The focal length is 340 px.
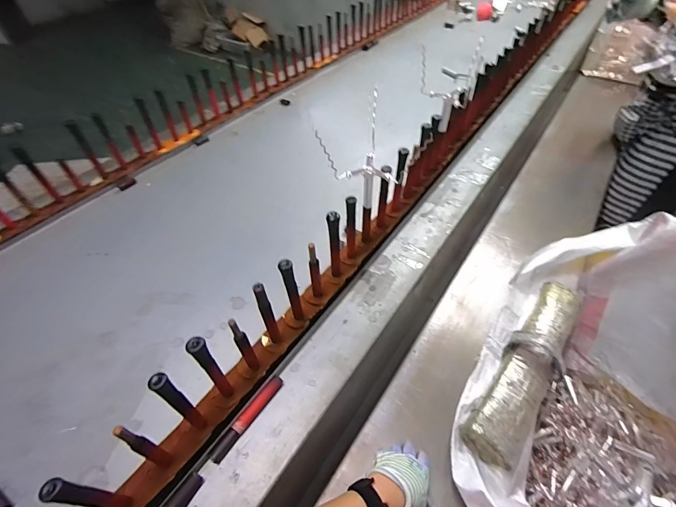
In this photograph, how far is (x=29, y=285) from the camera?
80.0 cm

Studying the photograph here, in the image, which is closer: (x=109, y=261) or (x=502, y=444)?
(x=502, y=444)

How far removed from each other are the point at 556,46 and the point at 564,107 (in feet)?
0.795

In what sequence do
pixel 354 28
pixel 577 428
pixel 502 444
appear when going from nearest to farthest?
pixel 502 444 → pixel 577 428 → pixel 354 28

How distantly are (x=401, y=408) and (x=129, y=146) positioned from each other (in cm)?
88.1

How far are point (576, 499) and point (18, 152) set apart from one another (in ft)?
4.440

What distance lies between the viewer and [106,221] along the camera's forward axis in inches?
34.10

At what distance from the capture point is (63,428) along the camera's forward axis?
1.607 ft

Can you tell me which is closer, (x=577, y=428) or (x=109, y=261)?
(x=577, y=428)

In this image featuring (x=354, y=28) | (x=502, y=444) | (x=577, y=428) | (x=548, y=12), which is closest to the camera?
(x=502, y=444)

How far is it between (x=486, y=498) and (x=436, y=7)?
2.112 metres

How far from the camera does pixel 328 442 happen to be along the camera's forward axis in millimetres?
602

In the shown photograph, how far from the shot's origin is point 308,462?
1.889ft

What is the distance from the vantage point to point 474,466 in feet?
1.855

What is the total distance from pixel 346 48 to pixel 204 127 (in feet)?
2.435

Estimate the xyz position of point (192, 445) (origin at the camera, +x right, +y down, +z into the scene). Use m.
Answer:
(-0.190, 0.251, 0.449)

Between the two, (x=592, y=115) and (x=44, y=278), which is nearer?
(x=44, y=278)

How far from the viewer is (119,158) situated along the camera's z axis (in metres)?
0.857

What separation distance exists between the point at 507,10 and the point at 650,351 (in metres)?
1.762

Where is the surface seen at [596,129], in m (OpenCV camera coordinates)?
(1.013, -0.485, 1.348)

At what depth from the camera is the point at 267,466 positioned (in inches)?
17.66

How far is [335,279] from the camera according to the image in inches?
24.55

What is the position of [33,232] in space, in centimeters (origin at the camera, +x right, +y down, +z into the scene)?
(-67.5, -4.6, 76.4)
